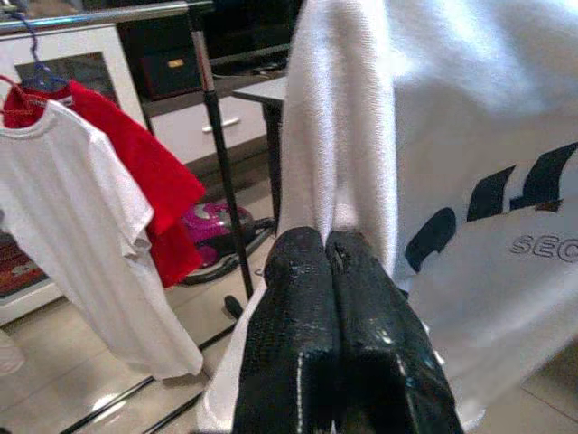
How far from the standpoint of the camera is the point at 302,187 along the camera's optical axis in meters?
0.10

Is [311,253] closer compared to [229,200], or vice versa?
[311,253]

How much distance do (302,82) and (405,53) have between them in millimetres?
29

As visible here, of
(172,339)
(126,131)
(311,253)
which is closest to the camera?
(311,253)

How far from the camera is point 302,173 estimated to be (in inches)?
3.78

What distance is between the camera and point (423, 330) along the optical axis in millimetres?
65

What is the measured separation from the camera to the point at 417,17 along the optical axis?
94mm

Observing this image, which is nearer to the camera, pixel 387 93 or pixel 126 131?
pixel 387 93

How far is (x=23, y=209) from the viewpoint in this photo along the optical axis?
0.63 meters

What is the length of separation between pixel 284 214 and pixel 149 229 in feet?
1.88

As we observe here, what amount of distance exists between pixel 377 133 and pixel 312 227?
0.092 feet

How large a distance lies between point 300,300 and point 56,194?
2.218 ft

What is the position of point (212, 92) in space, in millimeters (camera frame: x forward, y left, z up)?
(717, 151, 248)

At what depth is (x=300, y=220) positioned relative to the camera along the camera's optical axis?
0.10 meters

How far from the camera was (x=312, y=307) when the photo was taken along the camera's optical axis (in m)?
0.06

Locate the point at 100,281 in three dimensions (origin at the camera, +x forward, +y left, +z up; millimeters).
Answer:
(708, 367, -122)

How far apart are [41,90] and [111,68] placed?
57.7 centimetres

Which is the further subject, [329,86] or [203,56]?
[203,56]

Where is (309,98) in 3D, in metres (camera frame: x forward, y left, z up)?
(0.089, -0.005, 0.029)

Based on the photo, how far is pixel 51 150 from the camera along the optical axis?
56.1cm

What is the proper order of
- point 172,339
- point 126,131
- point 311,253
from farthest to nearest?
1. point 172,339
2. point 126,131
3. point 311,253

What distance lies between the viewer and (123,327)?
2.573 ft
